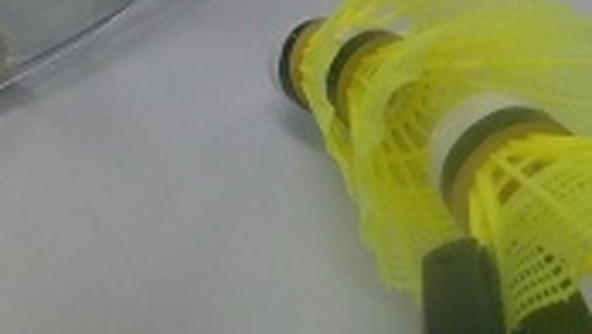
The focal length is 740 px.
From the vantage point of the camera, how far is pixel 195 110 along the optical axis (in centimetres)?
24.9

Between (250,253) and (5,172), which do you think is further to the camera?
(5,172)

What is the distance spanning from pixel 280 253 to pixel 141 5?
0.512 feet

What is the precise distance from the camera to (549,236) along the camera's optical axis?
0.10 meters

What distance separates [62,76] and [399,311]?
0.18m

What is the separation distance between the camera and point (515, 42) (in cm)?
16.5

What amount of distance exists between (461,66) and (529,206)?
0.06 metres

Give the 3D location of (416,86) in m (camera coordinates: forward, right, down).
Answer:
(0.161, 0.026, -0.017)

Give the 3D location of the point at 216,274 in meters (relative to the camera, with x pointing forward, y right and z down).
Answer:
(0.193, -0.020, 0.028)

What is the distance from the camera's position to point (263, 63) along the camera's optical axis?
256 mm

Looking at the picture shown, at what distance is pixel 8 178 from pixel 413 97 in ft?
0.49

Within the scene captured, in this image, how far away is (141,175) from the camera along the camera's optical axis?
23.3 centimetres

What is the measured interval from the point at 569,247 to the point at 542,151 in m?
0.02

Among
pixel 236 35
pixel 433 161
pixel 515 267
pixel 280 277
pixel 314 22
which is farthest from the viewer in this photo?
pixel 236 35

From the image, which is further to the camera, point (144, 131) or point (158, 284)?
point (144, 131)

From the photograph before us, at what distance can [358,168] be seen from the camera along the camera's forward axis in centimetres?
16.3

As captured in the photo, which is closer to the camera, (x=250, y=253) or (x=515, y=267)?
(x=515, y=267)

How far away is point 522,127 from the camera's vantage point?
0.12 metres

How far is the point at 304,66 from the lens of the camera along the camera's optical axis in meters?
0.21

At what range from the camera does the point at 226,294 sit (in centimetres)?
18.7

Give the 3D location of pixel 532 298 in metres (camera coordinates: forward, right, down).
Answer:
(0.089, 0.030, 0.016)

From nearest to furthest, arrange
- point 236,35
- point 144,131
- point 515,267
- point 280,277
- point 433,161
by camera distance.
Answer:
point 515,267 < point 433,161 < point 280,277 < point 144,131 < point 236,35

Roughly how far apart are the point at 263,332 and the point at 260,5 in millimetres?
147
